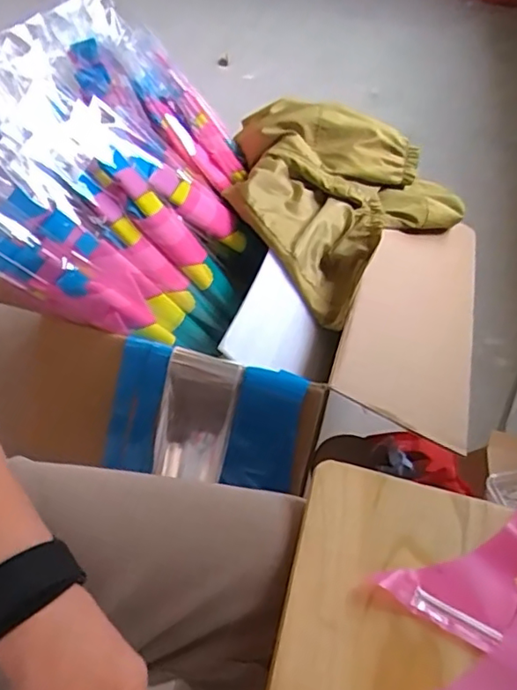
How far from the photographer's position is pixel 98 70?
82.5cm

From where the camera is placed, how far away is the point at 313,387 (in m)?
0.714

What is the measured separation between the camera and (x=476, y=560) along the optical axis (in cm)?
41.8

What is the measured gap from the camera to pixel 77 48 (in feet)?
2.663

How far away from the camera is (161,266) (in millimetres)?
811

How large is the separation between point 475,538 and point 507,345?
0.959 m

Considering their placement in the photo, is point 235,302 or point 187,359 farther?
point 235,302

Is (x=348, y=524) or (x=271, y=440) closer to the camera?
(x=348, y=524)

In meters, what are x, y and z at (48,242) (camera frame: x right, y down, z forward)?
(-0.246, -0.119, 0.679)

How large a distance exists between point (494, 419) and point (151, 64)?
0.929m

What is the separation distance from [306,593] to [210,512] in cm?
9.2

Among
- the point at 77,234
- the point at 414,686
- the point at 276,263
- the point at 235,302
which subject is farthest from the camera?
the point at 235,302

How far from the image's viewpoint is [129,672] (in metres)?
0.281

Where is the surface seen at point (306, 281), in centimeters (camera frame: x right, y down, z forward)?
(7.4, -9.7, 89.7)

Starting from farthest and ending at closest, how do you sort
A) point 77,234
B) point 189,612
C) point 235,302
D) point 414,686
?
point 235,302 > point 77,234 > point 189,612 > point 414,686

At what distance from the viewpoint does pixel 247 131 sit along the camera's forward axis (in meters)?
1.034

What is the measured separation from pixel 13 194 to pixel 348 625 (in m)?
0.580

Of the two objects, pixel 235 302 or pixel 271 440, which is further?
pixel 235 302

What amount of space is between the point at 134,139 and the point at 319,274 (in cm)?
33.3

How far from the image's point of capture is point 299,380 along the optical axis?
0.718 m

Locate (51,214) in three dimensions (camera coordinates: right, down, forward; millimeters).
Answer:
(-248, -156, 698)

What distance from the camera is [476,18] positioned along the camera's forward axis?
6.539 ft

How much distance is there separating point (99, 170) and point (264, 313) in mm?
280
